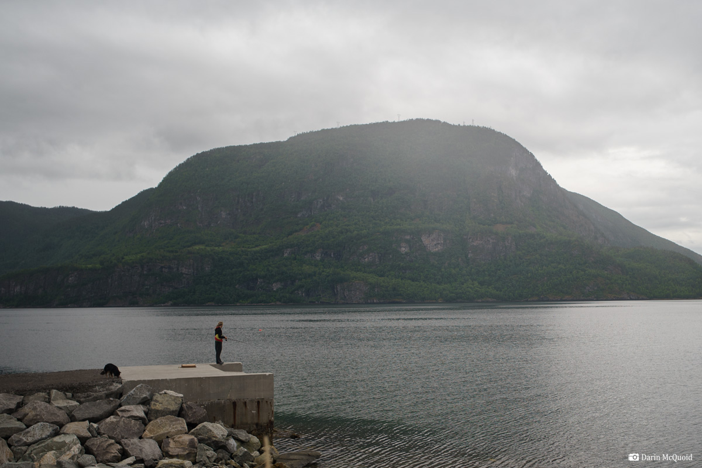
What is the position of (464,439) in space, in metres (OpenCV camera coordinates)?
(4.61, 8.35, 23.05)

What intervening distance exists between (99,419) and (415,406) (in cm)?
1551

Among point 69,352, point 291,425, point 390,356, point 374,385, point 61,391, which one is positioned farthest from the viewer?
point 69,352

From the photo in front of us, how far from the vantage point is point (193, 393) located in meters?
21.6

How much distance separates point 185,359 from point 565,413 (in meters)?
33.7

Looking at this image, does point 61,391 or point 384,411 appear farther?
point 384,411

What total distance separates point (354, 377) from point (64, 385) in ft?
71.0

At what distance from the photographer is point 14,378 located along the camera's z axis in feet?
75.3

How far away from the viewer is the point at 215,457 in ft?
60.7

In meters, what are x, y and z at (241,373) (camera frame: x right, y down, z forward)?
(-4.48, 5.70, 23.12)

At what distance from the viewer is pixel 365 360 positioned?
157 feet

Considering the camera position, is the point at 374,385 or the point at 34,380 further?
the point at 374,385

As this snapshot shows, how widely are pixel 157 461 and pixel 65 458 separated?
2.68 metres

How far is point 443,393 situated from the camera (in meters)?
32.7

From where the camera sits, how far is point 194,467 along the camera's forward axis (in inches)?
699

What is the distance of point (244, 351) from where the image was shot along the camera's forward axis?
55.2 meters

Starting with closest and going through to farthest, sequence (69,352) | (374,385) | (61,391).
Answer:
(61,391), (374,385), (69,352)

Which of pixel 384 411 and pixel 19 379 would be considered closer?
pixel 19 379

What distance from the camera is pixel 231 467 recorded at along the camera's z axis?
60.6ft

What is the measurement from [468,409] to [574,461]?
329 inches

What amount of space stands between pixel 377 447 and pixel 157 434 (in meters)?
8.19

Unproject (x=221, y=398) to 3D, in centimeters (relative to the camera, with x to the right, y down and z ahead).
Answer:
(-498, 631, 2175)

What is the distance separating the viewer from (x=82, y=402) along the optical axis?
66.7 ft
